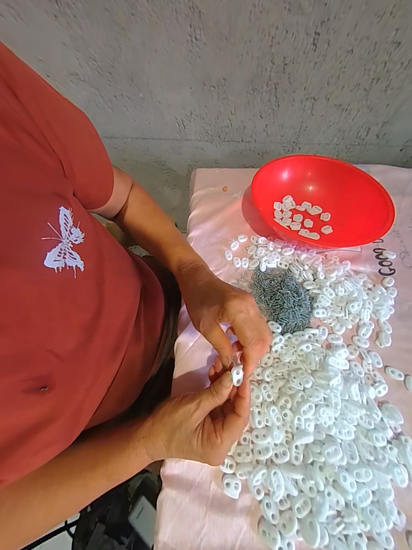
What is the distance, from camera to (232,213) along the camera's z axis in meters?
0.444

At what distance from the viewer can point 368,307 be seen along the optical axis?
1.057 feet

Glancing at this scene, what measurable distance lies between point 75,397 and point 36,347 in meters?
0.075

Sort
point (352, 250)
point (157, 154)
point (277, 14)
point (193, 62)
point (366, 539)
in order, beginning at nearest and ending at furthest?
point (366, 539)
point (352, 250)
point (277, 14)
point (193, 62)
point (157, 154)

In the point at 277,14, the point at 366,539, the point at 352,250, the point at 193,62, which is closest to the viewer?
the point at 366,539

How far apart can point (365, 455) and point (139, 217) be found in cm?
43.1

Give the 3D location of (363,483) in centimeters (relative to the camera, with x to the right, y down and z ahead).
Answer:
(18.0, 23.9, 22.2)

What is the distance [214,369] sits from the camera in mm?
257

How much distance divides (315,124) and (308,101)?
0.253 ft

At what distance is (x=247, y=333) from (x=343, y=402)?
0.176 m

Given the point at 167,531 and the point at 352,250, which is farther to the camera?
the point at 352,250

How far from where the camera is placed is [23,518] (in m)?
0.199

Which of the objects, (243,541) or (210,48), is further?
(210,48)

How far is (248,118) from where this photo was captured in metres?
0.627

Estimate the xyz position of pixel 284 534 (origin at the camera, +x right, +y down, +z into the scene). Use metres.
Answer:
(0.085, 0.279, 0.208)

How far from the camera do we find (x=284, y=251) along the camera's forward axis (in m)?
0.371

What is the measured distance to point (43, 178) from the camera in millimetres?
166

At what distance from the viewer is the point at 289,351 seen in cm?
28.8

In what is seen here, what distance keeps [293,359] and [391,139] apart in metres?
0.852

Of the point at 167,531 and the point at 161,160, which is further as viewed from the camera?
the point at 161,160

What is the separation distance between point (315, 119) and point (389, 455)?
32.35 inches

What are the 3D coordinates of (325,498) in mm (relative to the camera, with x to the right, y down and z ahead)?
(133, 247, 214)

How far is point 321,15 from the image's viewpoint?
449 mm
